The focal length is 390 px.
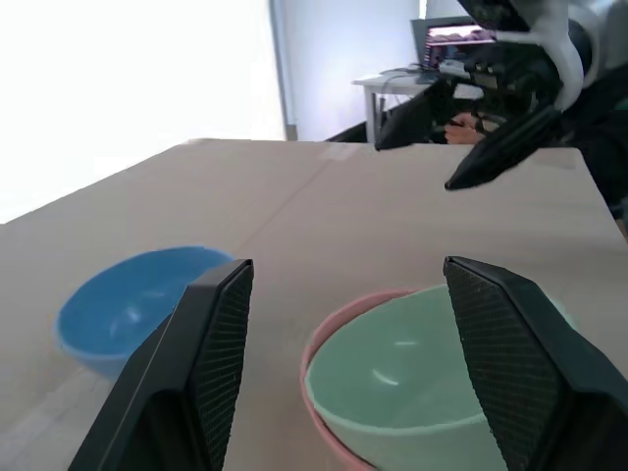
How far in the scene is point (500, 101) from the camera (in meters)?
0.23

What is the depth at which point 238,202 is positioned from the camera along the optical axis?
0.55 m

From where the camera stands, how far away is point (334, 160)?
2.168 feet

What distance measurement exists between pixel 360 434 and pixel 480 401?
84 millimetres

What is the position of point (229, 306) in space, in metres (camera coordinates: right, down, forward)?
(-0.017, 0.014, 0.077)

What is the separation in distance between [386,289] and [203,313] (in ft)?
0.94

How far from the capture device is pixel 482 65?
9.16 inches

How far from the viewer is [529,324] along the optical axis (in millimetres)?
65

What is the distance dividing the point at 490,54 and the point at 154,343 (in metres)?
0.25

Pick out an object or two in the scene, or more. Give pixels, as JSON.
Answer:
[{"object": "screen", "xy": [456, 44]}]

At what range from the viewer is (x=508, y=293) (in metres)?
0.07

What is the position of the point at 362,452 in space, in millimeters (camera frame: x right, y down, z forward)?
(21, 94, 165)

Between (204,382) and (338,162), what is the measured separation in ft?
2.01

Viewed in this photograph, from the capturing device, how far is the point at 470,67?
240 millimetres

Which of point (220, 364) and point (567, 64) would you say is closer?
point (220, 364)

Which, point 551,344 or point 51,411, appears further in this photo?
point 51,411

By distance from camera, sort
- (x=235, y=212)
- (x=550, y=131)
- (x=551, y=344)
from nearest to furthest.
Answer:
(x=551, y=344), (x=550, y=131), (x=235, y=212)

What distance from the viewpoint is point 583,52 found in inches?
8.91
